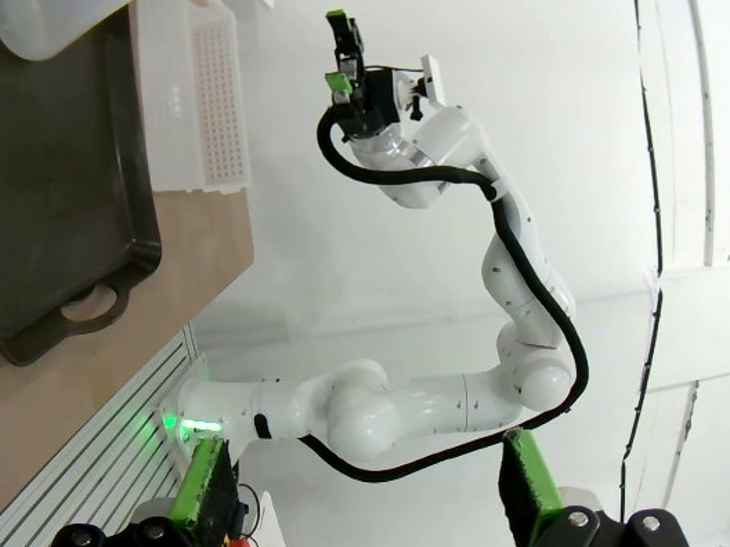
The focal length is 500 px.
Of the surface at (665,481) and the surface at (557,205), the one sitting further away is the surface at (665,481).
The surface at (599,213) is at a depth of 6 ft.
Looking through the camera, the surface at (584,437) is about 6 ft away.
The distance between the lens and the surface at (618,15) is 5 ft.
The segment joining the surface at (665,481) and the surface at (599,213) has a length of 5 ft.
